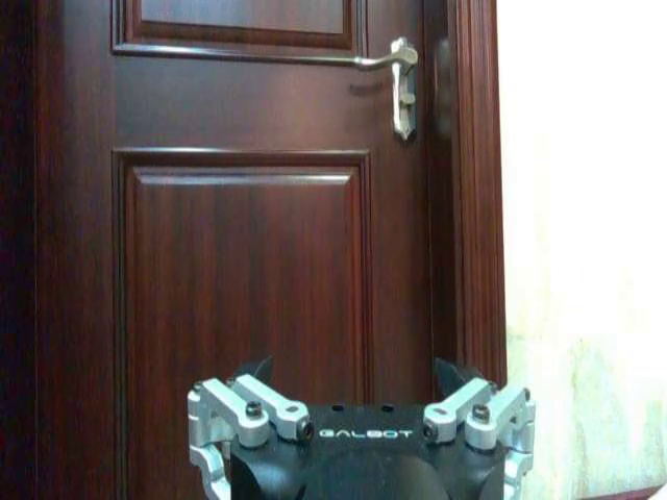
Estimate the camera's range to the door located at x=249, y=259. Answer in a sentence. The estimated depth of the door located at x=249, y=259 from the camera is 60.0 cm.
Give me the range from the camera to point x=261, y=242. Answer in a sentence. Point x=261, y=242 is at a depth of 60.4 cm.
need distance point x=102, y=418 to the door located at x=249, y=259
Answer in a sentence. From point x=102, y=418 to the door located at x=249, y=259 it is 30.8 cm.
i need the depth for point x=102, y=418
Answer in a sentence. From the viewpoint of this photo, point x=102, y=418 is 55.3 cm away.
